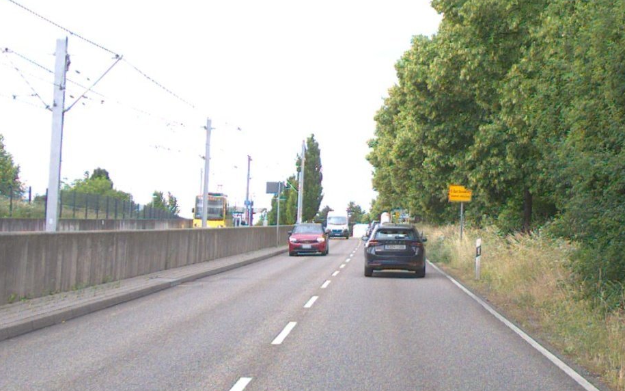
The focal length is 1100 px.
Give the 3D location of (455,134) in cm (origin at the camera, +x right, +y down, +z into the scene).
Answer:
(459, -186, 3522)

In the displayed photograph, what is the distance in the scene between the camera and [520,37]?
73.0 feet

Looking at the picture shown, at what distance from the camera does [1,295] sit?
17.1 metres

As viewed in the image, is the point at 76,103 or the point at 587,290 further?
the point at 76,103

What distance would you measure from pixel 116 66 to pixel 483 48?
1738cm

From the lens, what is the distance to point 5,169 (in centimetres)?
6978

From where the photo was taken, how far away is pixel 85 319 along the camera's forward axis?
693 inches

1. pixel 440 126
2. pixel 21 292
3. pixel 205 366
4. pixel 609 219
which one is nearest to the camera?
pixel 205 366

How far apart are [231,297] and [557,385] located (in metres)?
12.9

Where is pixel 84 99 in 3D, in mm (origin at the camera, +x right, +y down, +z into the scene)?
(-7233, -2899, 36050)

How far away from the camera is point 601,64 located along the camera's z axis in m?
17.3

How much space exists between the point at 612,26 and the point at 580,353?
20.6 feet

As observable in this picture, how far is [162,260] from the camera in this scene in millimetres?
29206

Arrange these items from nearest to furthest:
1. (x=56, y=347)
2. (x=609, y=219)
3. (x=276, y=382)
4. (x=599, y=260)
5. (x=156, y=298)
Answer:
1. (x=276, y=382)
2. (x=56, y=347)
3. (x=609, y=219)
4. (x=599, y=260)
5. (x=156, y=298)

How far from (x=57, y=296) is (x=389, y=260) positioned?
490 inches

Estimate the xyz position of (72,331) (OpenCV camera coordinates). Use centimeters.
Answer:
(-337, 182, 1584)

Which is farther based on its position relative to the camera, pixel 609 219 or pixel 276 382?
pixel 609 219

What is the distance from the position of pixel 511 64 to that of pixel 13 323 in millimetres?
11780

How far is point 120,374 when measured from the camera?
1132 centimetres

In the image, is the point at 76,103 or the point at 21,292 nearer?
the point at 21,292

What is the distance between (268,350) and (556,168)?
7848 mm

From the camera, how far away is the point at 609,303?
49.1ft

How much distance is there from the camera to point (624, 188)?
15289mm
